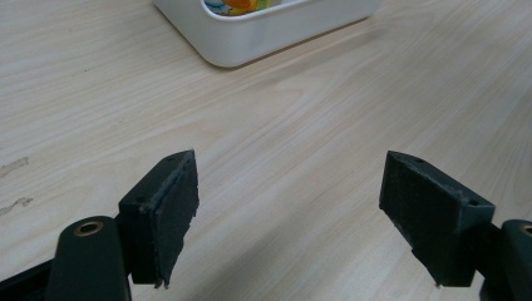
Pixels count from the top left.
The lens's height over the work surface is 6.1 inches.
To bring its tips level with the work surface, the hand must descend 2.3 inches.
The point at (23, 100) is 0.0 inches above the work surface.
